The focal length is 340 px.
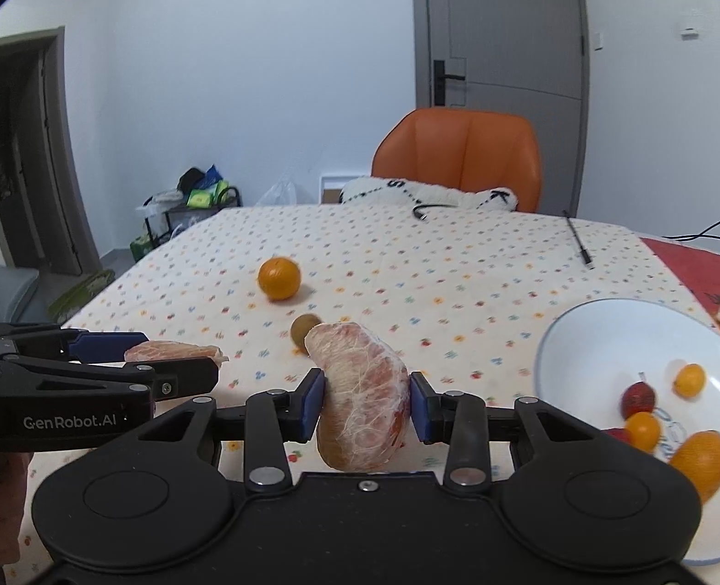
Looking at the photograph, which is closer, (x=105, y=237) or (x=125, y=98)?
(x=125, y=98)

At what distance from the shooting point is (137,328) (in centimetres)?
26.9

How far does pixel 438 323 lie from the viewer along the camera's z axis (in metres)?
0.259

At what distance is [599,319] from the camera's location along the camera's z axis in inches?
7.76

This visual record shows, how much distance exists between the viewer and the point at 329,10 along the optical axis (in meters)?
1.254

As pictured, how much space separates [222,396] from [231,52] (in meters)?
1.925

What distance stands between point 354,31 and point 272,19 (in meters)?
0.450

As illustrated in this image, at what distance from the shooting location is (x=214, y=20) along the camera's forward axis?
51.78 inches

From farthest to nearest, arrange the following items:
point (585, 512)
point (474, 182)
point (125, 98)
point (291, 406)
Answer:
point (125, 98), point (474, 182), point (291, 406), point (585, 512)

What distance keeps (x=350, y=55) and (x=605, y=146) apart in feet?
4.159

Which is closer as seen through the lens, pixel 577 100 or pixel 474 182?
pixel 474 182

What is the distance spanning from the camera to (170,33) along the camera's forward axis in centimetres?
135.8

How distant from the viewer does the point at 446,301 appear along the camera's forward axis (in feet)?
0.931

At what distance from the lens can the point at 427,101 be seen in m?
1.429

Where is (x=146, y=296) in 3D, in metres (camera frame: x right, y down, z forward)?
(-0.230, 0.004, 0.318)

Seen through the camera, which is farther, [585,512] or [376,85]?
[376,85]

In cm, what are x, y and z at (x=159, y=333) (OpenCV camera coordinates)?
(-17.6, 3.6, 26.2)

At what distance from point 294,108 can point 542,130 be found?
4.098 ft

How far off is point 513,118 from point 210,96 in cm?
161.5

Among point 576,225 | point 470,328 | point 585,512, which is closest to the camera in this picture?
point 585,512

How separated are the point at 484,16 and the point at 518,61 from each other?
0.277 m

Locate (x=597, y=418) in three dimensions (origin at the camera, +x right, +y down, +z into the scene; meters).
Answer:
(0.140, 0.075, 0.157)

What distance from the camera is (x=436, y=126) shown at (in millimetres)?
865
